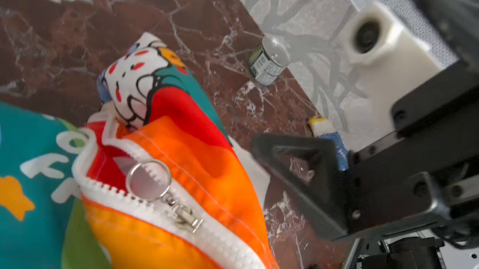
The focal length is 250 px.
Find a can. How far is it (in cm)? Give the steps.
Position in the image: (268, 61)
Edges: (254, 77), (283, 42)
Size in pixels = √((283 − 254)² + (77 − 42)²) = 45 px
Actual size ≈ 9.8 cm
Distance from the camera = focal length × actual size / size in pixels = 250 × 9.8 / 45 = 54.4 cm
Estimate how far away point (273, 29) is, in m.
0.717
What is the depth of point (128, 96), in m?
0.184
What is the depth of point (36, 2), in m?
0.339
